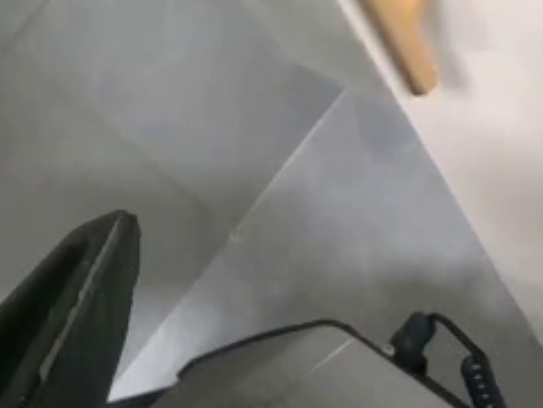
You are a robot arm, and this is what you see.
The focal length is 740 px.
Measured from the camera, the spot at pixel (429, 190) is 90.5 cm away.
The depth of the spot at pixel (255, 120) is 95.2 cm.
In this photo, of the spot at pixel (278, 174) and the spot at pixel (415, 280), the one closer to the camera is the spot at pixel (415, 280).
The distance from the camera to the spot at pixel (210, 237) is 100.0 cm.
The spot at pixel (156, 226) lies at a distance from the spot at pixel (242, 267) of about 13.3 cm.
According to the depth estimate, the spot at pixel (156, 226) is 94.1 cm from the camera.
